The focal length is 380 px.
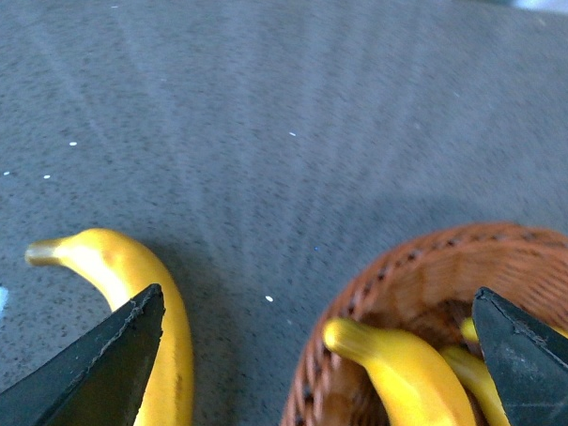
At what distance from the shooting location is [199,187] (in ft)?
0.93

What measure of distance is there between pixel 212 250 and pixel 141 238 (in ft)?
0.17

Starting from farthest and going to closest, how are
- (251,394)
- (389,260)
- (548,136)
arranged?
(548,136), (251,394), (389,260)

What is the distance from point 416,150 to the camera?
311mm

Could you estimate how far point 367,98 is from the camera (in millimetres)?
330

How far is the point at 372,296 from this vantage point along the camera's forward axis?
7.53 inches

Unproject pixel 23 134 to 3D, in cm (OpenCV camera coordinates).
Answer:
(-20.1, -6.1, 28.8)

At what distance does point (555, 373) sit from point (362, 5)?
0.39m

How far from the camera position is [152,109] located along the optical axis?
30.7 centimetres

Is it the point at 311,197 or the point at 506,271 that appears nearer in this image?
the point at 506,271

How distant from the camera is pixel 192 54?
334 millimetres

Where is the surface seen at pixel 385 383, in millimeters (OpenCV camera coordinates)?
(48, 80, 174)

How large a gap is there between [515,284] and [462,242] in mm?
57

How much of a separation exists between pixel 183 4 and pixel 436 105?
25.7 centimetres

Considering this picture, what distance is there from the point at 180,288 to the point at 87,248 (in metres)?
0.06

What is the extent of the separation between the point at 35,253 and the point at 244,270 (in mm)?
134

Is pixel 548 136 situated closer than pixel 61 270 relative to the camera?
No

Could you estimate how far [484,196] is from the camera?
0.30 meters

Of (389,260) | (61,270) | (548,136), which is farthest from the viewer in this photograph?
(548,136)

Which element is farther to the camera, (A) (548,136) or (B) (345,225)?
(A) (548,136)

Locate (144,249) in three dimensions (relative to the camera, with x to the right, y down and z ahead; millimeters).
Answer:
(-86, 22, 231)

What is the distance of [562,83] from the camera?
35.4 centimetres

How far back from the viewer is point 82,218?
0.27m
